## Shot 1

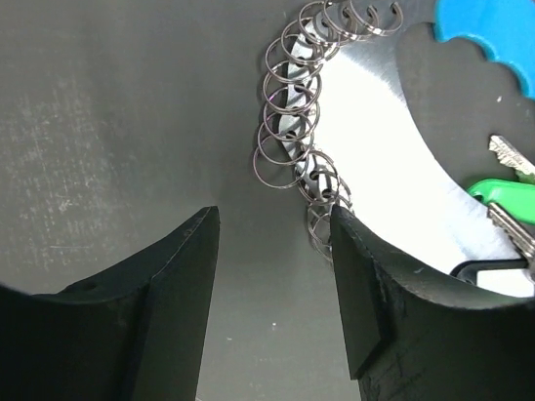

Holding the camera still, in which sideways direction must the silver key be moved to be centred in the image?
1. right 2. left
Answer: 2
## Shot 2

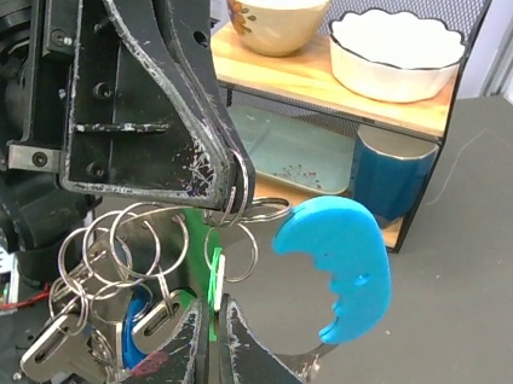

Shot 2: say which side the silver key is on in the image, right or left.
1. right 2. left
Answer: 2
